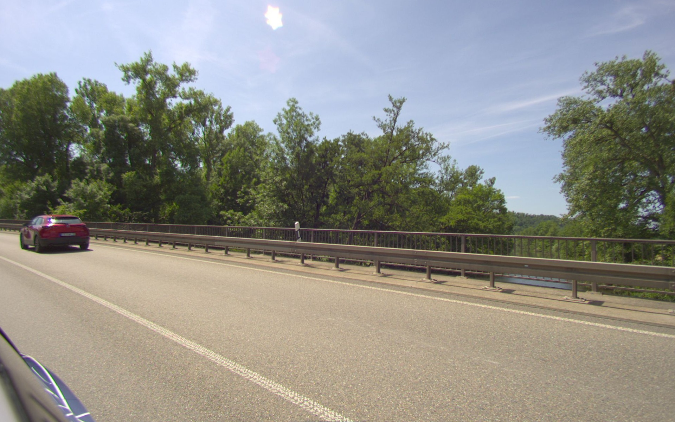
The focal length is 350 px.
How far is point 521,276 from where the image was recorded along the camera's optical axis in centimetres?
699

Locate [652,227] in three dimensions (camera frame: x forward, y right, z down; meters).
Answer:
(42.44, 38.77, 2.04)

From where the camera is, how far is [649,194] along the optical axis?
148 feet

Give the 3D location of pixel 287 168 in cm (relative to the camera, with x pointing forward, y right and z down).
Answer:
(2774, -353, -317)

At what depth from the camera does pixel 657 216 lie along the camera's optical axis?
3561cm

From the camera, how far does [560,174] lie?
7395 cm

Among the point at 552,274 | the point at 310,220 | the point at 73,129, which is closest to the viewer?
the point at 552,274

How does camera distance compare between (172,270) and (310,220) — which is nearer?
(172,270)

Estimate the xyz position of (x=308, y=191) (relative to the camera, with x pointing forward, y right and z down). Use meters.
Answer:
(31.07, -2.11, -1.60)

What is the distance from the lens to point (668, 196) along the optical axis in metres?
39.8

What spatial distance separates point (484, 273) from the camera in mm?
7712

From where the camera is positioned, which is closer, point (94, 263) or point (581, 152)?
point (94, 263)

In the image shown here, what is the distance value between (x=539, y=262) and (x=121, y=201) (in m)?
58.8

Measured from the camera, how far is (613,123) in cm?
4260

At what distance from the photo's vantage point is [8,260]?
12.5m

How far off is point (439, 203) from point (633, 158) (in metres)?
24.9

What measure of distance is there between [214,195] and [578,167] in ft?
200

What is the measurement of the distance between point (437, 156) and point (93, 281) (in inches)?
907

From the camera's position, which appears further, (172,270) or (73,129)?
(73,129)

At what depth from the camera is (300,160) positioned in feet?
95.3

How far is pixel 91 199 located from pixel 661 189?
70344 mm

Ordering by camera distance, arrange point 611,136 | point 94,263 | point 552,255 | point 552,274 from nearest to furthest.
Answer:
1. point 552,274
2. point 552,255
3. point 94,263
4. point 611,136

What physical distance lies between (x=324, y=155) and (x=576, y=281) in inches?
1157
